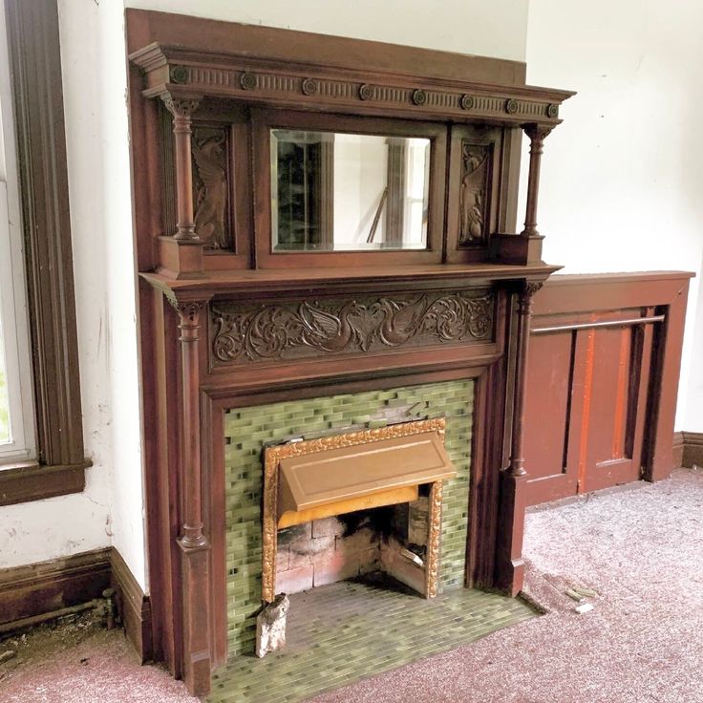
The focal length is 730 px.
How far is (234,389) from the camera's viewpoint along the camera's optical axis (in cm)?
201

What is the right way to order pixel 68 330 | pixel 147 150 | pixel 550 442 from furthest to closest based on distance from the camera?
pixel 550 442
pixel 68 330
pixel 147 150

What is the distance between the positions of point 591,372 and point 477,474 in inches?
40.3

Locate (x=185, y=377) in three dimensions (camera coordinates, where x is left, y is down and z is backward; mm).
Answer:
(432, 69, -1902)

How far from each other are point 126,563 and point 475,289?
1411 millimetres

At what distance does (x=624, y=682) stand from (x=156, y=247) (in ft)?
5.98

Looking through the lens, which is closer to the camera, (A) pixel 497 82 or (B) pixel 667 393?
(A) pixel 497 82

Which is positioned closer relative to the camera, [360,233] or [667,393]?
[360,233]

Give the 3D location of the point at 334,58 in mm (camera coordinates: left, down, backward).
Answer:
(47, -815, -2031)

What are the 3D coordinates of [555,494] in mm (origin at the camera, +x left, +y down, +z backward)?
(-915, 641, -3273)

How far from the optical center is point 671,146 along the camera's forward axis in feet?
10.7

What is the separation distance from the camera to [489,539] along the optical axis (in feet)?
8.55

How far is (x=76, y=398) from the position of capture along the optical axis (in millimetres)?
2279

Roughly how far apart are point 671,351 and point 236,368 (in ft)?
7.60

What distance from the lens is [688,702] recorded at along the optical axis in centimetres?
205

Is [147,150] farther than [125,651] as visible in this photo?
No

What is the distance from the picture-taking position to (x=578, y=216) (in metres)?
3.07

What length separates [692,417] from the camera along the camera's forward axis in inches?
145

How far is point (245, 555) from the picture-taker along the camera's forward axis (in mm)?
2186

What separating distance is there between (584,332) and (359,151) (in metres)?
1.51

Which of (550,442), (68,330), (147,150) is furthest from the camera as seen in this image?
(550,442)

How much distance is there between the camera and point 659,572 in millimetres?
2752

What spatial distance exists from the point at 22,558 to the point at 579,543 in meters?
2.07
